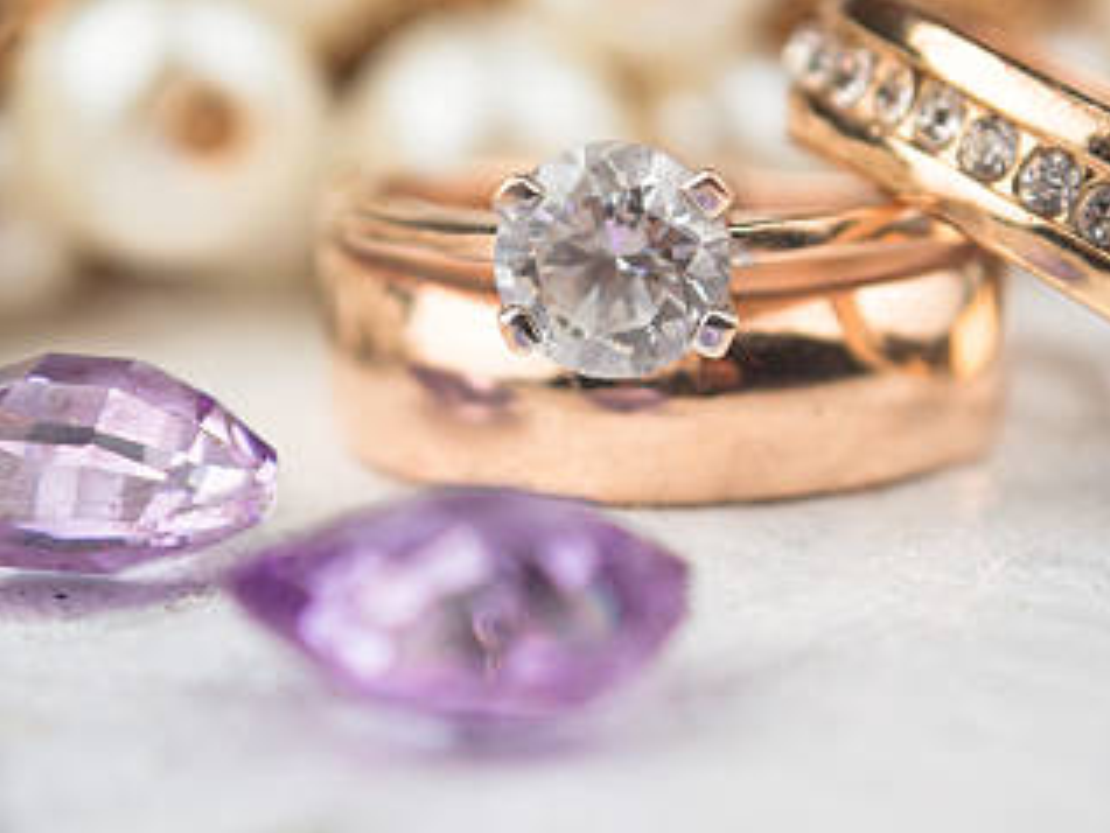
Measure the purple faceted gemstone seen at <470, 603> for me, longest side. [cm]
1.1cm.
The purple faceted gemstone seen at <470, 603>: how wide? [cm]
0.5cm.
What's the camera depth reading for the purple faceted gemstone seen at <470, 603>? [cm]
7.8cm.
